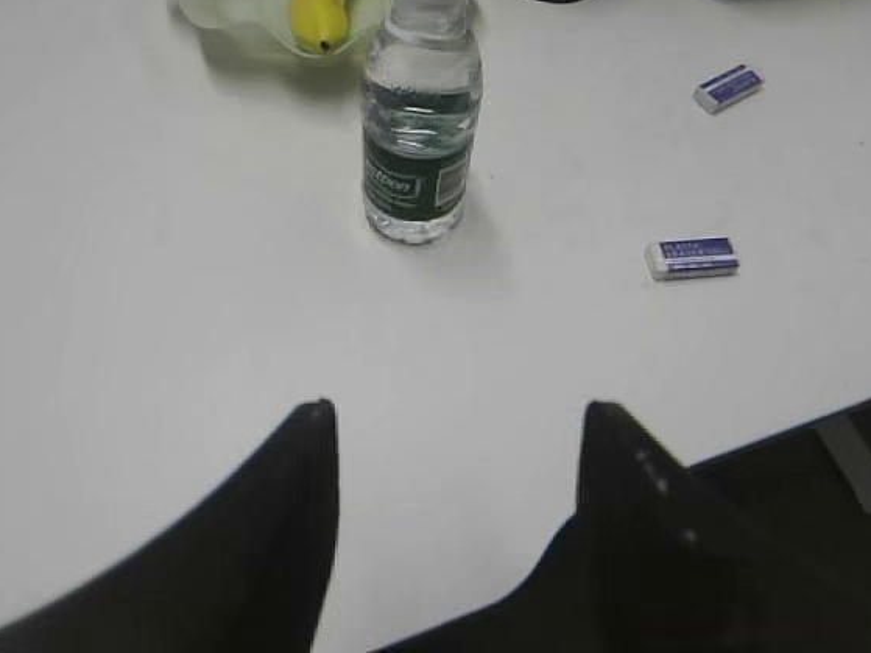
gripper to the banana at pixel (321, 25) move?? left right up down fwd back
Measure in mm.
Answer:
Left: 75 millimetres, up: 37 millimetres and forward: 363 millimetres.
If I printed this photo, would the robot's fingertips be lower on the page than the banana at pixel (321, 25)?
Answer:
Yes.
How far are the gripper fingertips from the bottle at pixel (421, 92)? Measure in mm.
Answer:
About 245 millimetres.
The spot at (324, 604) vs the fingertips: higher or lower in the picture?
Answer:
Lower.
